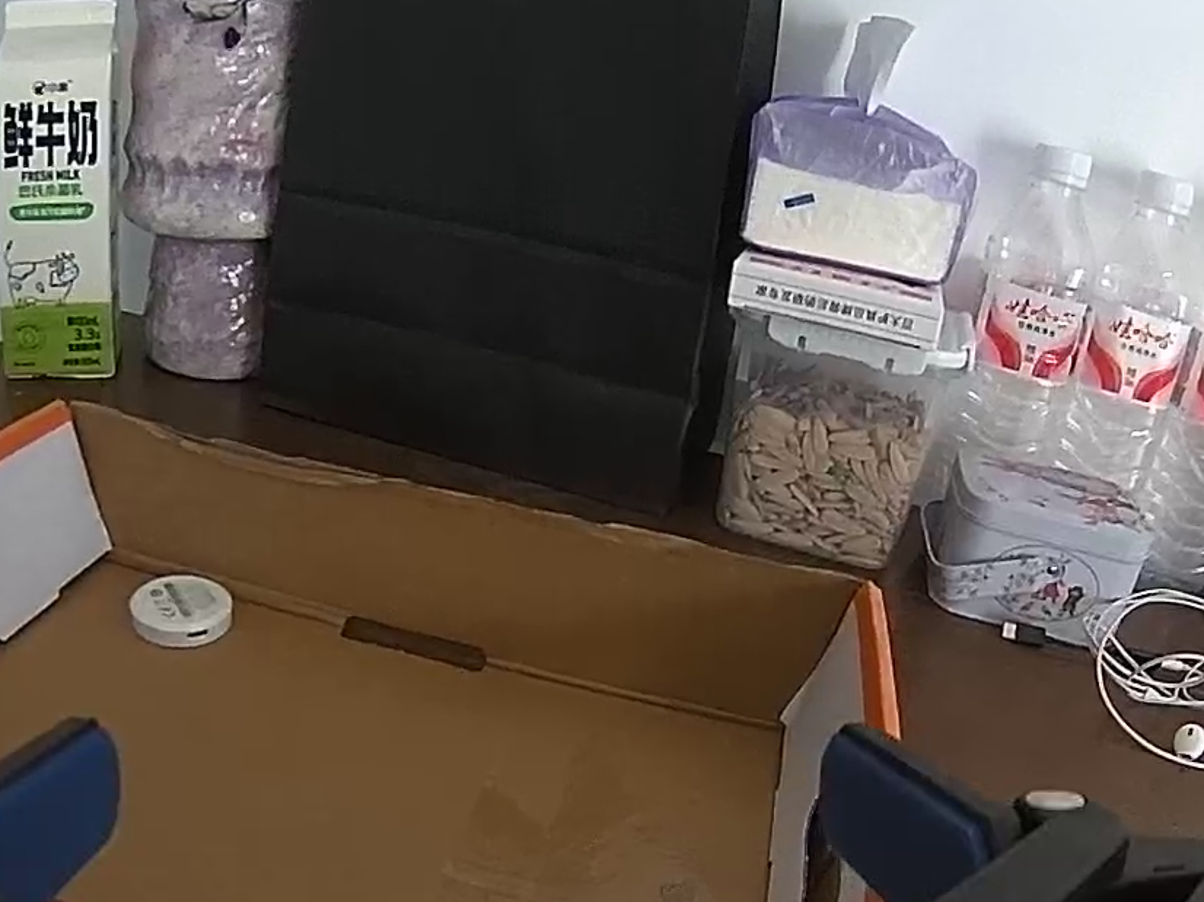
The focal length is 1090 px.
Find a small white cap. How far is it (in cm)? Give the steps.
Location: (182, 609)
Edge pixels: (130, 610), (232, 610)
Size in pixels = 232 - 130 = 102 px
True size ≈ 4.0 cm
Distance = focal length · true size / size in pixels = 1090 · 4.0 / 102 = 42.7 cm
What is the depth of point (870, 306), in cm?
44.6
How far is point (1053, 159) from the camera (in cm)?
49.0
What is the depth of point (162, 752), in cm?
34.6
